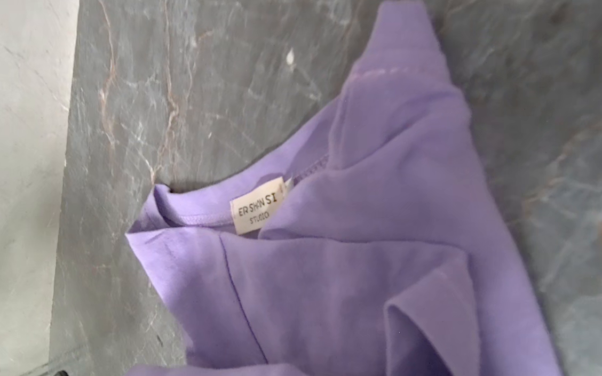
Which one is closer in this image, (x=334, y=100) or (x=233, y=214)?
(x=334, y=100)

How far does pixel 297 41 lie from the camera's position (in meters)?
0.137

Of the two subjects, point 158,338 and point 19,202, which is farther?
point 19,202

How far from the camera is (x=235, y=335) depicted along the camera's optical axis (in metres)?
0.171

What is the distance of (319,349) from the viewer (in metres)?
0.133

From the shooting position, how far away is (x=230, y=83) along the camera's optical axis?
161 mm

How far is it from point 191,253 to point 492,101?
5.92 inches

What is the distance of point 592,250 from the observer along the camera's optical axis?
0.093 meters

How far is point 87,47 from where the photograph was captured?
23.6cm

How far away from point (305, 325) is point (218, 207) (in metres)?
0.072

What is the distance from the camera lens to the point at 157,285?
0.210m

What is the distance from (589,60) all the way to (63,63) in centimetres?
32.9

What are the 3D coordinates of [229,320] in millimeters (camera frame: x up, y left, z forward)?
(-63, 37, 173)

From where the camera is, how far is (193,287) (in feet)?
0.623

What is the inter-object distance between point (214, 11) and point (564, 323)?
16.3 cm

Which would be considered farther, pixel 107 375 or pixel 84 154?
pixel 107 375

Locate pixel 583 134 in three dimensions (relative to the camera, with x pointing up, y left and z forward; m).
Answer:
(0.011, -0.066, 0.092)
